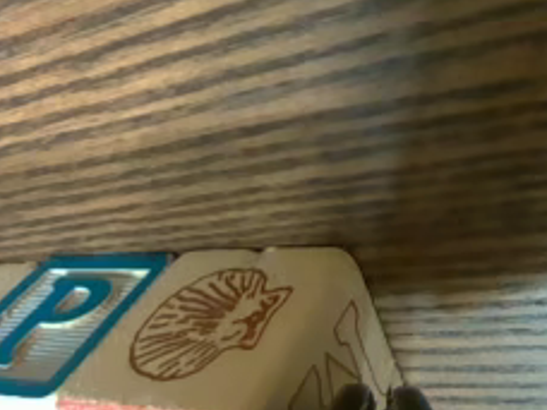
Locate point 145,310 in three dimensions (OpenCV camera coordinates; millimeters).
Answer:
(-17, 14, 111)

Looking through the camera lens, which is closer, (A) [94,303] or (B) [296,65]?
(B) [296,65]

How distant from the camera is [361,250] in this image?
0.345 ft

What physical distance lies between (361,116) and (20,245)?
2.95 inches

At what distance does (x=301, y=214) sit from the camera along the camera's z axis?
0.107 meters

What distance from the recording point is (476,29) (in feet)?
0.260

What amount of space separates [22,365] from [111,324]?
0.013 m

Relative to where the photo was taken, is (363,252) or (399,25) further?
(363,252)

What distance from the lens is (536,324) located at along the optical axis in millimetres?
99

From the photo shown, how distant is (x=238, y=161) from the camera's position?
106 millimetres

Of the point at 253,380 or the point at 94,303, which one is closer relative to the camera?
the point at 253,380

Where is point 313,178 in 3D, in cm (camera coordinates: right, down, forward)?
(0.5, -0.4, 10.2)

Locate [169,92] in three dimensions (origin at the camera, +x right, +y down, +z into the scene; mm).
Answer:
(-13, -15, 105)

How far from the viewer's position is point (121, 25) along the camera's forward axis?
0.102 metres

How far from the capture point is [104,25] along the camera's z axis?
103mm

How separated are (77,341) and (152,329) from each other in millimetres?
12

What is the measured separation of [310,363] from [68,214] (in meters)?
0.054

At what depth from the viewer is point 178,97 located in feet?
0.343

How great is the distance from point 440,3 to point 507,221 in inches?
1.11

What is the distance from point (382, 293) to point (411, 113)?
0.098ft

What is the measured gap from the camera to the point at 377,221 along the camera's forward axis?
0.101 metres
